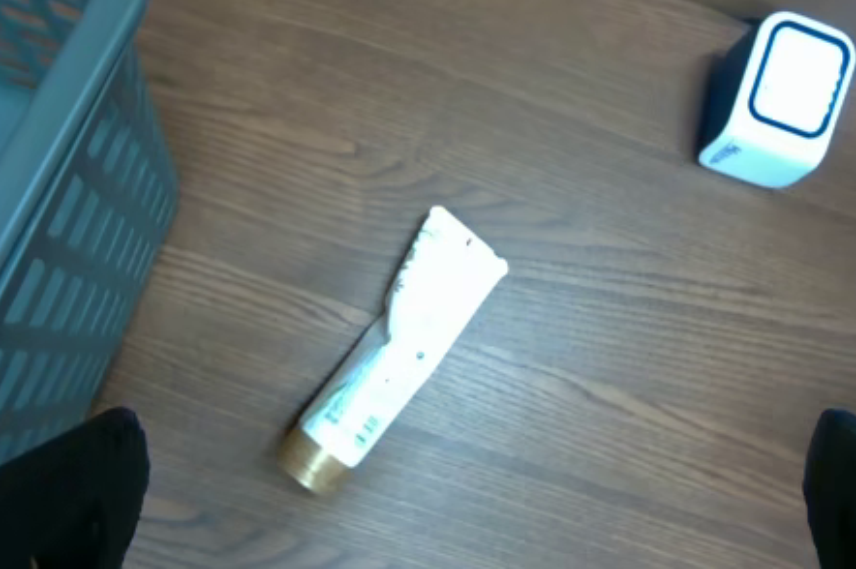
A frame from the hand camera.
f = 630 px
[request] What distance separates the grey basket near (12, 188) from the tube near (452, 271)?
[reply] about 30.3 cm
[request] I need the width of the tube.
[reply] about 5.6 cm
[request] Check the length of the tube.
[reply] about 20.8 cm
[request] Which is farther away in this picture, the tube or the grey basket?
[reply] the tube
